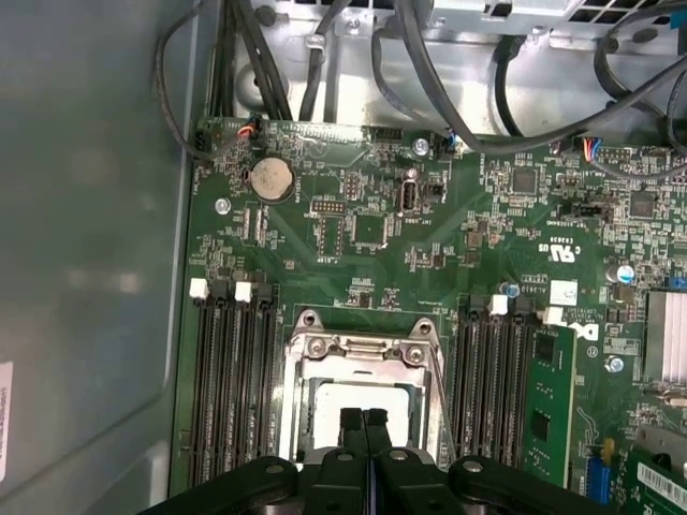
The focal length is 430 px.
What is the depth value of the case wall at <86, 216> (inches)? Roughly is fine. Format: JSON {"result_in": 5}
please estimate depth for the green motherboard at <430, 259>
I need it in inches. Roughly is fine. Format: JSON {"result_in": 8}
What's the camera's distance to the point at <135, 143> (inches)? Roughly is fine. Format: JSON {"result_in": 6}
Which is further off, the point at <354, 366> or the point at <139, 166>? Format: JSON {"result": "point at <354, 366>"}
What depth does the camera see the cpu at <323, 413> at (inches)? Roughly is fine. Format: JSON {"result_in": 8}
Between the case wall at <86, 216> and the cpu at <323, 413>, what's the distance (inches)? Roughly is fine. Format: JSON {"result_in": 5}
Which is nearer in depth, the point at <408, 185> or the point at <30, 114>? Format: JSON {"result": "point at <30, 114>"}
